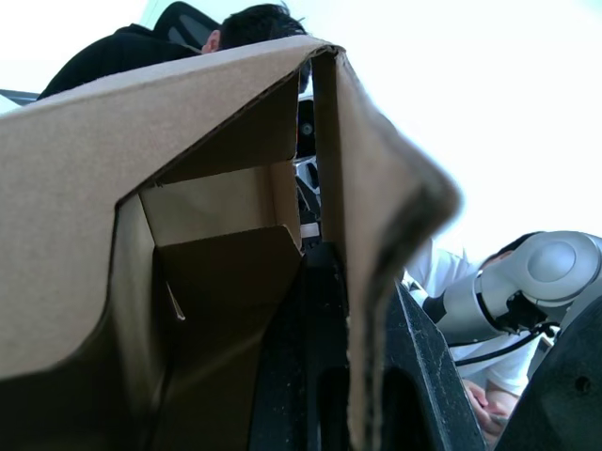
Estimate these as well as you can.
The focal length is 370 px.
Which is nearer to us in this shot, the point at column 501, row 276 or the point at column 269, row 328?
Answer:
The point at column 269, row 328
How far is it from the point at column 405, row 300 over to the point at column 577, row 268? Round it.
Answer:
Approximately 29 cm
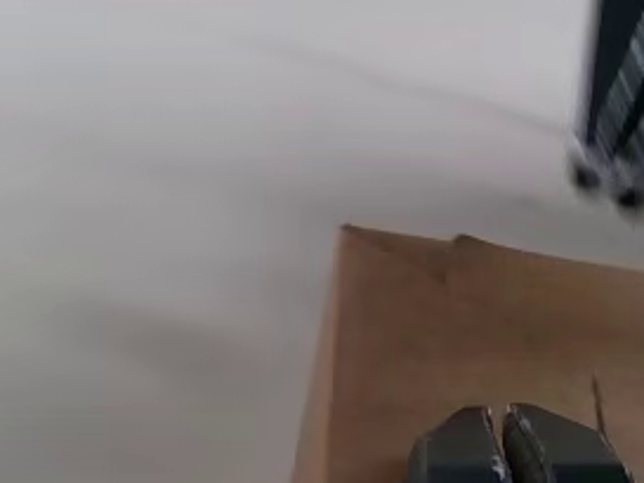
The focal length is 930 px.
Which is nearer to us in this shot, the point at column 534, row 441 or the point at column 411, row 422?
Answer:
The point at column 534, row 441
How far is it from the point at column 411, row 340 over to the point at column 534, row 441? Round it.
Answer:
Approximately 4 cm
